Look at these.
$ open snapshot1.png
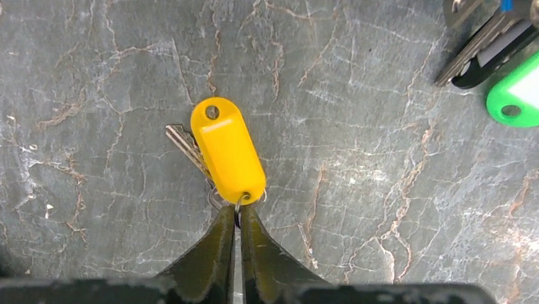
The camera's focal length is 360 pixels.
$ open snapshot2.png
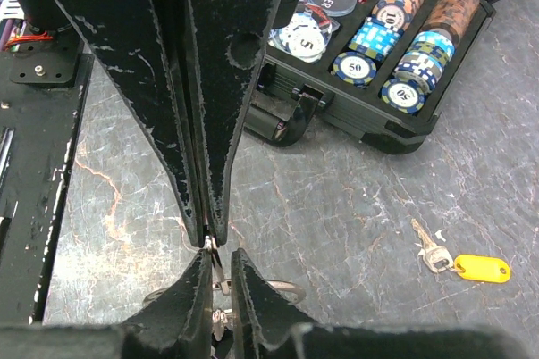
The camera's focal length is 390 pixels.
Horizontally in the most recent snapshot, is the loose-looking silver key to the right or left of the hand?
right
